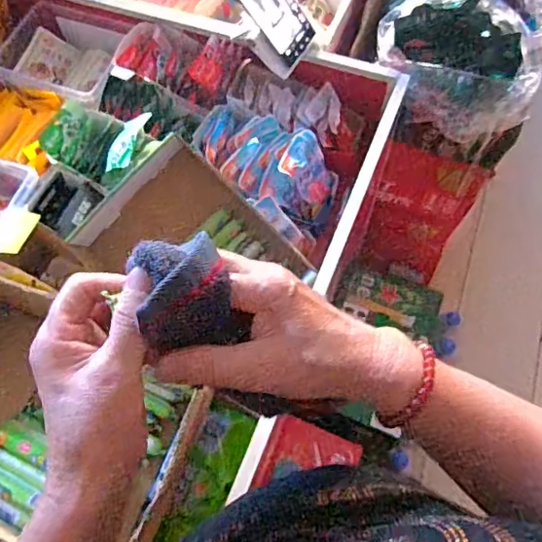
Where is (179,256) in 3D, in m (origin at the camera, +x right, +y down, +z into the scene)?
(-0.048, -0.008, 0.281)

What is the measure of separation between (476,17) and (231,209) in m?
0.468

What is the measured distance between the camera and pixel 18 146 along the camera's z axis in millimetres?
765

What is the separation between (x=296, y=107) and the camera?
783 millimetres

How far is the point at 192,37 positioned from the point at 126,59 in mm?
107

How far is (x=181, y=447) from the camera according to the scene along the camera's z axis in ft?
1.694

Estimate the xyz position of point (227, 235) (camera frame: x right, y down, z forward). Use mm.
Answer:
(-57, -46, 687)

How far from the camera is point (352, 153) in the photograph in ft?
2.641

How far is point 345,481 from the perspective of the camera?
35.5 centimetres

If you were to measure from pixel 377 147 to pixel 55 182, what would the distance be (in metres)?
0.433

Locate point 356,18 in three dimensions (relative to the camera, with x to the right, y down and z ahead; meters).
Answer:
(0.139, -0.417, 0.870)

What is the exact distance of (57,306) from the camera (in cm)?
28.6

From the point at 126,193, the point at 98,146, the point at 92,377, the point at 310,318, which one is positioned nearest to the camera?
the point at 92,377

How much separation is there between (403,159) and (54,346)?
84.7 cm

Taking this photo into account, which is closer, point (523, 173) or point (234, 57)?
point (234, 57)

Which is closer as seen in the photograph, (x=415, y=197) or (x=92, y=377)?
(x=92, y=377)

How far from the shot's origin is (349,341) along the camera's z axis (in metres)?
0.295

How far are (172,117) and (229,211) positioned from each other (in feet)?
0.690

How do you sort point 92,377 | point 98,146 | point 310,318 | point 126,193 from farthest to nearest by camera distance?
point 98,146 > point 126,193 > point 310,318 > point 92,377

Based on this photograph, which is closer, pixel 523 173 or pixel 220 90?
pixel 220 90

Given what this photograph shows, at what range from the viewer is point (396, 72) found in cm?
74.5

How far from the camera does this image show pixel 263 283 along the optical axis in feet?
0.950

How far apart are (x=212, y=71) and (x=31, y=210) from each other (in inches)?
12.64
